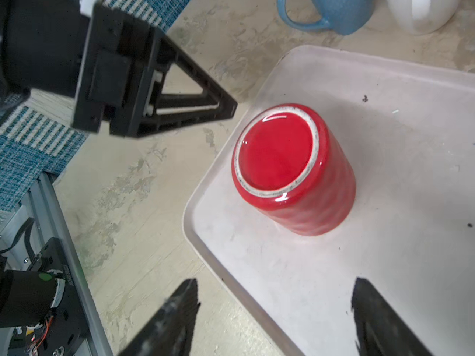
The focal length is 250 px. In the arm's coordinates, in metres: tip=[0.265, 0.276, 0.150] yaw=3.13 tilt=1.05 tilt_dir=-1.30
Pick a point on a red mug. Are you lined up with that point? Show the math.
Red mug: pixel (292, 172)
Going straight down, the gripper lands at: (349, 303)
Gap right in the picture ≈ -0.010 m
Gap up in the picture ≈ 0.073 m
Picture right, in the arm's axes = (cos(yaw), sin(yaw)) = (cos(3.13), sin(3.13)) = (-1.000, 0.012)
Picture up, in the arm's axes = (-sin(yaw), cos(yaw)) = (-0.012, -1.000)
Move = gap right * picture right + gap up * picture up = -0.010 * (-1.000, 0.012) + 0.073 * (-0.012, -1.000) = (0.009, -0.073) m
Target = tip + move = (0.265, 0.276) + (0.009, -0.073) = (0.274, 0.203) m
Length of the move = sqrt(0.009^2 + (-0.073)^2) = 0.074 m
Lined up (within 0.02 m)? 0.074 >= 0.02, so no
